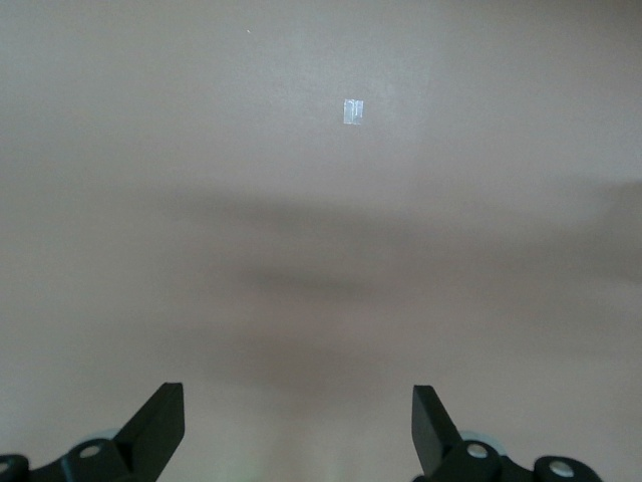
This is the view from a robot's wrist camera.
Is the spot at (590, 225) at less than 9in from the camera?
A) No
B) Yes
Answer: A
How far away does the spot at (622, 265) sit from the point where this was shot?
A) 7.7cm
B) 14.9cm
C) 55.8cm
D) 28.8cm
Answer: C
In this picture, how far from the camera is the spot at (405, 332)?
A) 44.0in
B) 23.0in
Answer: B
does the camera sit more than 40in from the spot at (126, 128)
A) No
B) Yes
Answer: A
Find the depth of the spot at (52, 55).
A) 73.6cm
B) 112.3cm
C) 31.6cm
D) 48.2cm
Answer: D
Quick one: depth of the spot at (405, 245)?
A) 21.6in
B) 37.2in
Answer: A
